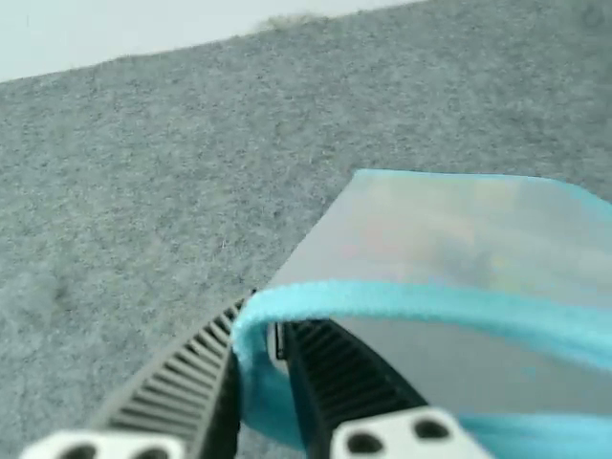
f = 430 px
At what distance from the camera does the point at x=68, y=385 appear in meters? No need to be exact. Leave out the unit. 0.24
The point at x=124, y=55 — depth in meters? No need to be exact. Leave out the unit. 0.41
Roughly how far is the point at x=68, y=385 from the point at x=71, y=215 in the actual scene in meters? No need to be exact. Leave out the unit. 0.12
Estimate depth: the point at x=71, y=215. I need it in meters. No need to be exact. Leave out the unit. 0.30
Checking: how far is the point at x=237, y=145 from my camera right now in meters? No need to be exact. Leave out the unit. 0.33
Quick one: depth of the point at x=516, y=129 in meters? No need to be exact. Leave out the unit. 0.31
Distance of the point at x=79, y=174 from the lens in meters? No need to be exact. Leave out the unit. 0.33
